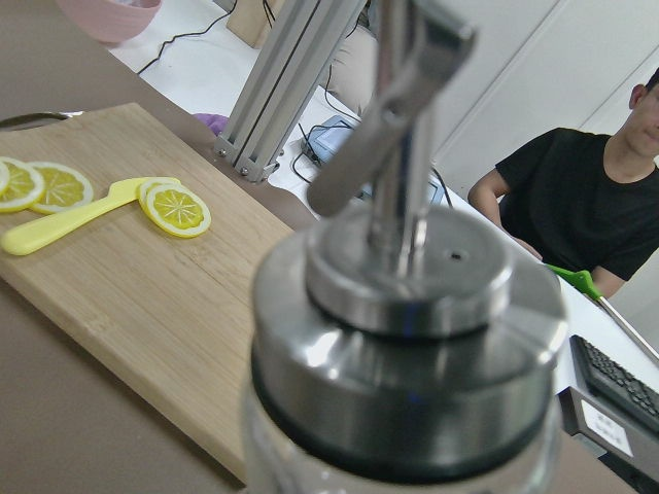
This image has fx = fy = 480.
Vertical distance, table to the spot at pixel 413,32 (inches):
11.1
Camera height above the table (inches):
11.9
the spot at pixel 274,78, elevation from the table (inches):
4.4
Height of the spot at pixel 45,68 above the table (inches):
0.0
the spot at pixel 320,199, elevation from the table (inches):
8.9
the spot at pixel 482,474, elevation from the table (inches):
7.5
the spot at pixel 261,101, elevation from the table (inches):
3.2
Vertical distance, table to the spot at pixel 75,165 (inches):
0.6
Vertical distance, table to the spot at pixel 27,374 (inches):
0.0
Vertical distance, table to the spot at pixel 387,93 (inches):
10.4
